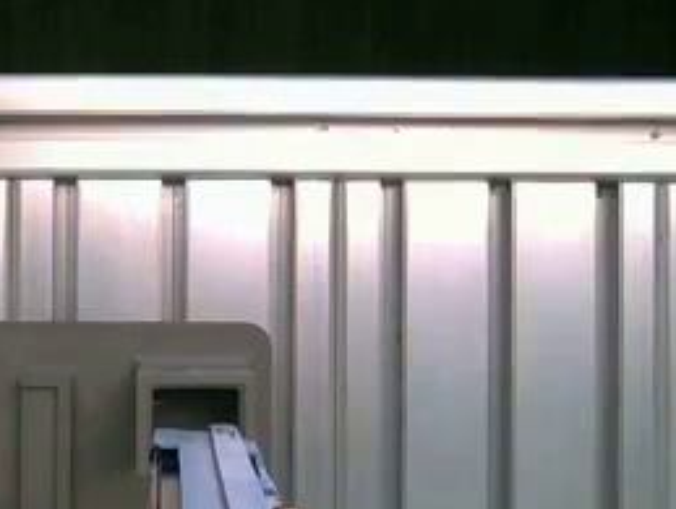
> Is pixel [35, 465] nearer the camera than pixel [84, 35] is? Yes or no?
Yes.
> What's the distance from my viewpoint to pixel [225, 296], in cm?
37.7
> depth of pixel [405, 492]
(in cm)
38.7
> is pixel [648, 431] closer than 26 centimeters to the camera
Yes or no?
No.
